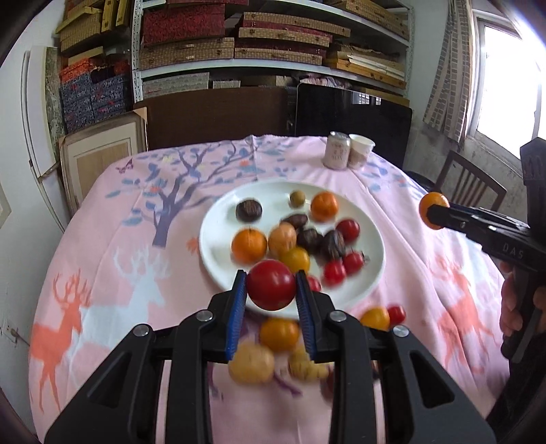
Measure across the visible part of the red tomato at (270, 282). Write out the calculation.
Actual size ~ 3.0 cm
Endpoints: (268, 259), (273, 311)
Size in pixels = sqrt((273 - 268)**2 + (311 - 259)**2) = 52 px
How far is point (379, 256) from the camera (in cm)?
25.5
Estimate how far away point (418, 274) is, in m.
0.256
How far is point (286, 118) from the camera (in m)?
1.152
